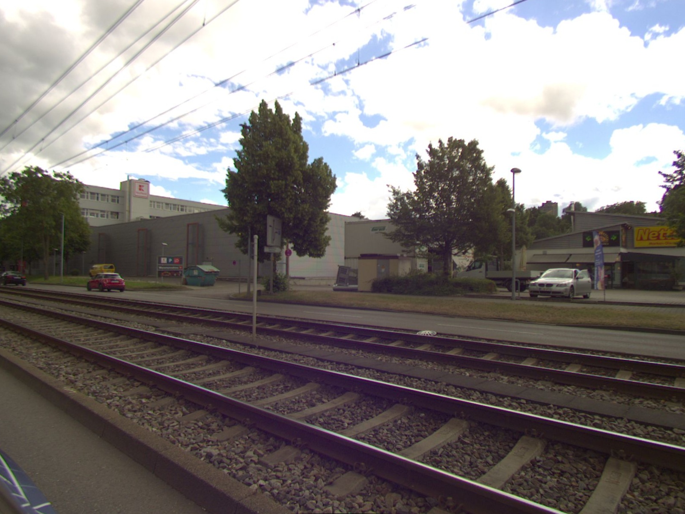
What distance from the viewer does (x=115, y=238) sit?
3000 inches

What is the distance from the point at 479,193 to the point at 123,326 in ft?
59.8

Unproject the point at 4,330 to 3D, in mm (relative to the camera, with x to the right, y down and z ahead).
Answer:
(-8299, 1737, 10567)

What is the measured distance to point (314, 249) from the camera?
2704 centimetres

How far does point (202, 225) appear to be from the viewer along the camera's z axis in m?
60.2

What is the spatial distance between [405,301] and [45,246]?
57039mm

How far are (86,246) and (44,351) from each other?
7696cm

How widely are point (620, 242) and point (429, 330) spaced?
34.9 m

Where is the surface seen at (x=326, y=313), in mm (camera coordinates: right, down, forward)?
(-688, 2288, 17900)

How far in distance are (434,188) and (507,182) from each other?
67.7ft

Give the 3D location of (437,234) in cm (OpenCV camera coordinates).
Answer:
(490, -114, 2205)

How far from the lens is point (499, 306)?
56.2 ft

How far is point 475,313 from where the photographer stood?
54.0ft

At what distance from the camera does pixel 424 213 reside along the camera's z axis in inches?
916

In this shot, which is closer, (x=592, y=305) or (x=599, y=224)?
(x=592, y=305)

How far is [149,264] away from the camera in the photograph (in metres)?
68.9

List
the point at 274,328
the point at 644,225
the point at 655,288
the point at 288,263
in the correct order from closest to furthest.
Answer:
1. the point at 274,328
2. the point at 655,288
3. the point at 644,225
4. the point at 288,263

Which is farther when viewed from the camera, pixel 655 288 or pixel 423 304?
pixel 655 288

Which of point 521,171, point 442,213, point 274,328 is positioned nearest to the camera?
point 274,328

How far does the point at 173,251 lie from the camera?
2541 inches

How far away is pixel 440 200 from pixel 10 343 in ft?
62.9

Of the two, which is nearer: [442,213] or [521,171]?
[521,171]

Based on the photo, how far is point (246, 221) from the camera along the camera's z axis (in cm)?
2498
